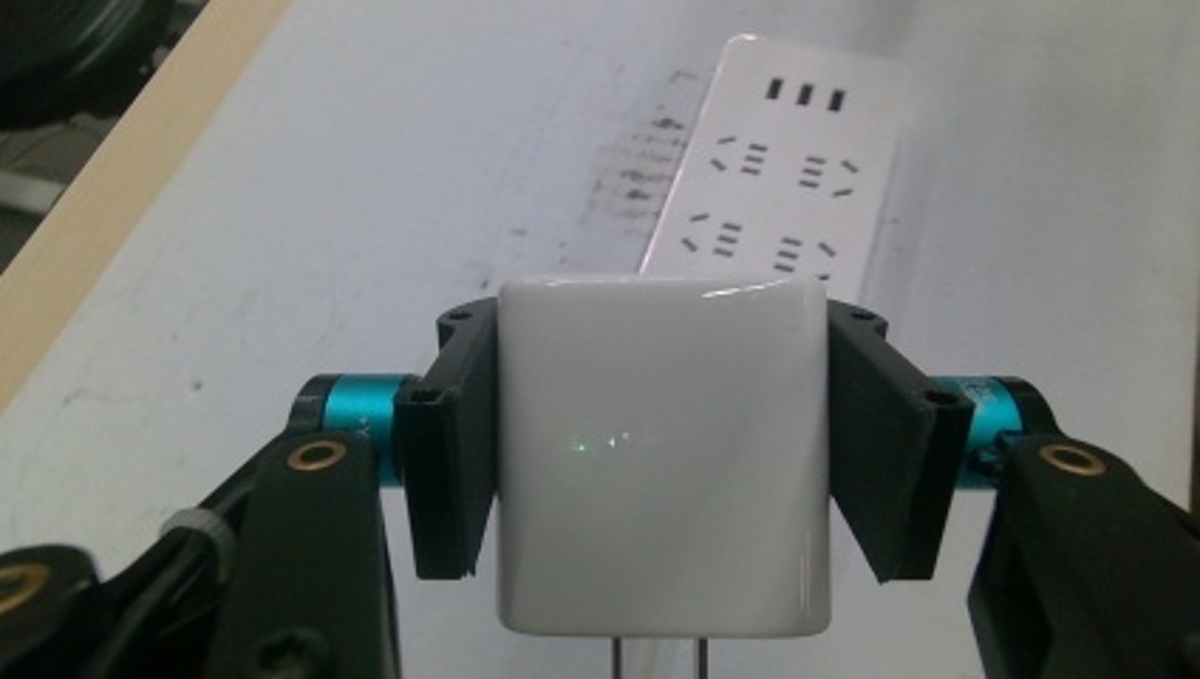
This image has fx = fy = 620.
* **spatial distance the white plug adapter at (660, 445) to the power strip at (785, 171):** 207 millimetres.
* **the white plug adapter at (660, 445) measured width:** 48 millimetres.
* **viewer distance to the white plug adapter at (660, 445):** 90 millimetres.
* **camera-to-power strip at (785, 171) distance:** 264 millimetres.
